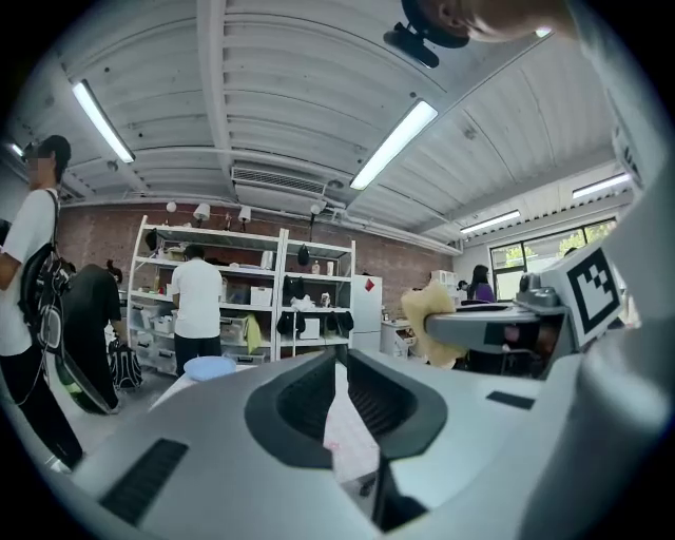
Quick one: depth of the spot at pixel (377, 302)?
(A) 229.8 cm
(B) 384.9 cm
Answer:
(A)
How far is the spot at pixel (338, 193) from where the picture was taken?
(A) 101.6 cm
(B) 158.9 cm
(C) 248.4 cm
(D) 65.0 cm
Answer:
(C)
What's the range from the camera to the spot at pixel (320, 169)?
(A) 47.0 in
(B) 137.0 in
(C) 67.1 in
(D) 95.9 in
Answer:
(C)
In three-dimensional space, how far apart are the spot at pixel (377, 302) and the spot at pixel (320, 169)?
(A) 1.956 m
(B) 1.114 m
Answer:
(A)
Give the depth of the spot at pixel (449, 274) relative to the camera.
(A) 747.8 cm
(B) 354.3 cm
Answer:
(B)
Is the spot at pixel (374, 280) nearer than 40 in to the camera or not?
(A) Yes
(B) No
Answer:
(B)
